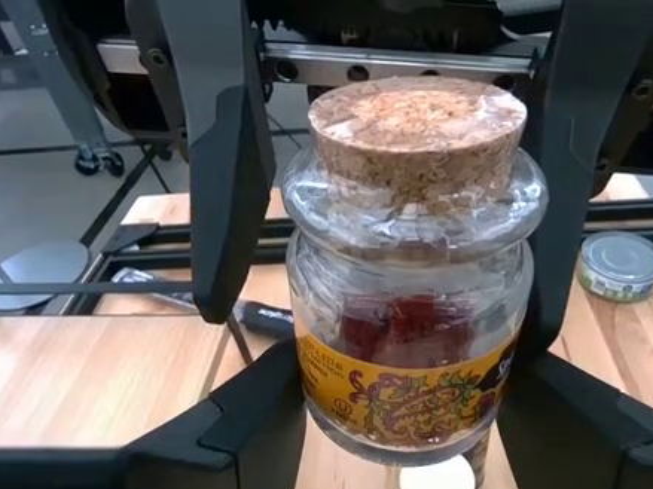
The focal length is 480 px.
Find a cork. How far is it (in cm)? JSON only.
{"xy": [417, 135], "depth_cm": 6.1}
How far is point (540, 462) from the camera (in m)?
0.079
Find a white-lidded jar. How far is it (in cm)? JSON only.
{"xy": [436, 485], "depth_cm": 28.8}
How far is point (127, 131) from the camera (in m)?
0.156
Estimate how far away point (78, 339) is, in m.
0.354
